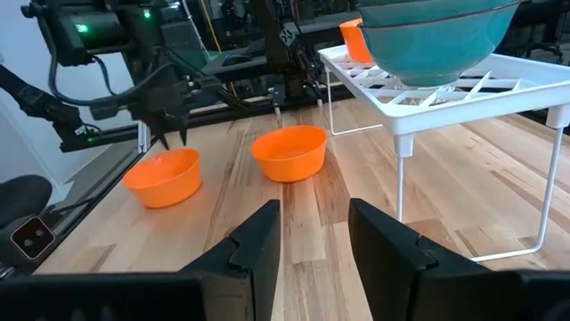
(1) Does the table bowl seen at (424,52) lie on the left-hand or right-hand side of the gripper? Use a full sentence.
Solution: Compared with the jaws, the table bowl seen at (424,52) is off to the right.
(2) Does the top bowl seen at (377,14) lie on the left-hand or right-hand side of the gripper? Use a full sentence.
Solution: Compared with the jaws, the top bowl seen at (377,14) is off to the right.
(3) Does the orange bowl seen at (153,187) lie on the left-hand or right-hand side of the gripper? Use a full sentence.
Solution: Compared with the jaws, the orange bowl seen at (153,187) is off to the left.
(4) Tell me how much farther the gripper must advance to line up with the orange bowl seen at (153,187). Use a full sentence.
Solution: For the fingertips to be even with the orange bowl seen at (153,187), the arm must advance 26.6cm.
